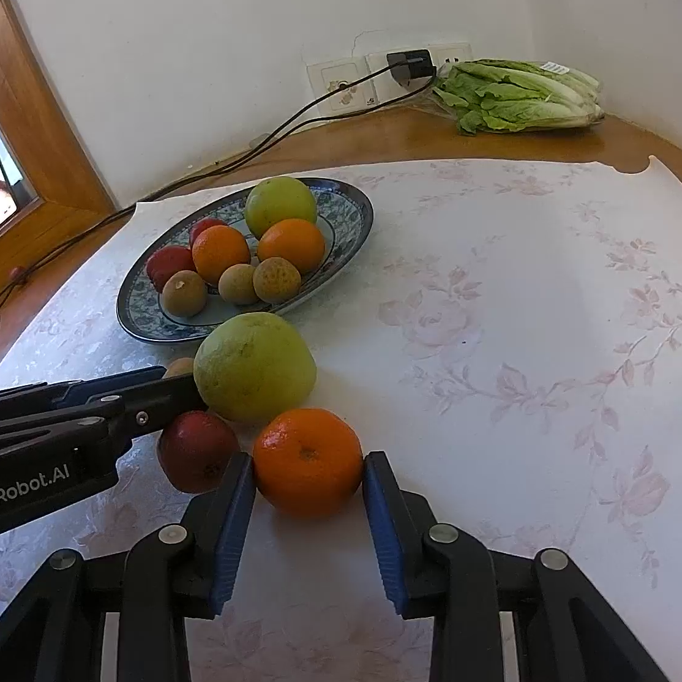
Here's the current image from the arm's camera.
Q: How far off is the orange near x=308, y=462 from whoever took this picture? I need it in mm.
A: About 109 mm
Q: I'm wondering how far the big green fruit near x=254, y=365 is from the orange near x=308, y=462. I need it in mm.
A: About 42 mm
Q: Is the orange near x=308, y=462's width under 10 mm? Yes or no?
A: No
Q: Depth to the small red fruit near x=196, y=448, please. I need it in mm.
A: About 128 mm
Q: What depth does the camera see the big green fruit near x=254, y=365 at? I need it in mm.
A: About 133 mm
